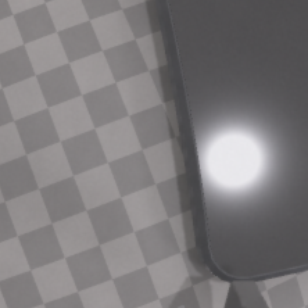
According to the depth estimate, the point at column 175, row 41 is 4.2 in from the camera.
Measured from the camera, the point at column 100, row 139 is 4.3 in away.
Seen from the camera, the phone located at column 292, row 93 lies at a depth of 4.3 in.
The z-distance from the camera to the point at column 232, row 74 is 4.2 in.
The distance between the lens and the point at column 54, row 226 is 4.2 in.
